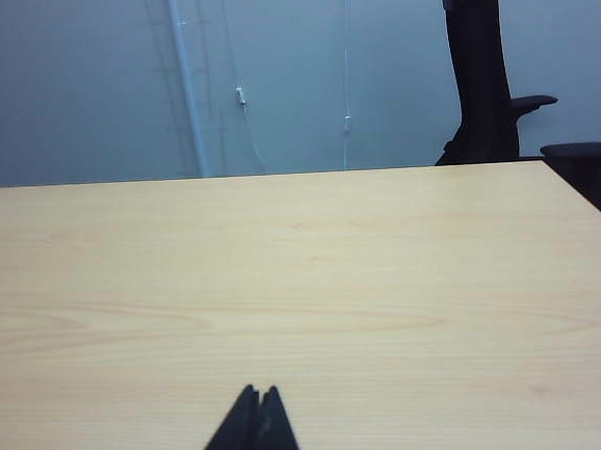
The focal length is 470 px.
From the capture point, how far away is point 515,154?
1365mm

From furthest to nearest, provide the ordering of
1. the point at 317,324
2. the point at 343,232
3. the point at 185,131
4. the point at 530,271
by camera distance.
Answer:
the point at 185,131 > the point at 343,232 > the point at 530,271 > the point at 317,324

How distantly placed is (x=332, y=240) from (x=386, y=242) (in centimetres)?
6.1

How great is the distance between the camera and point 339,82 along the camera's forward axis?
1.858 meters

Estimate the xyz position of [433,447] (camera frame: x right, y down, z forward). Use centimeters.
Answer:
(8.0, 13.4, 28.5)

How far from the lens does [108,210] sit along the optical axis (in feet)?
2.227

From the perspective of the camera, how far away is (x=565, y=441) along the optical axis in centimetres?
28.1

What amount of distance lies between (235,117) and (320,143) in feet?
1.196

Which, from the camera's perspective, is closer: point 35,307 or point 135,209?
point 35,307

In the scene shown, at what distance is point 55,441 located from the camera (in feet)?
1.019

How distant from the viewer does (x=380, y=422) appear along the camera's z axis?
304 millimetres

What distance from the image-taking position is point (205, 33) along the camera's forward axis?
1795 millimetres

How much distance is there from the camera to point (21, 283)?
1.661 feet

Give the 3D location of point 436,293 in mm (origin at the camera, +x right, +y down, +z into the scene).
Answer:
(124, 63, 430)

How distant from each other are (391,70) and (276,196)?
4.405 feet

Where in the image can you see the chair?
(484,74)

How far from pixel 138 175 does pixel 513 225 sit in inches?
69.50

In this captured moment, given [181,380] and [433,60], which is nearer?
[181,380]
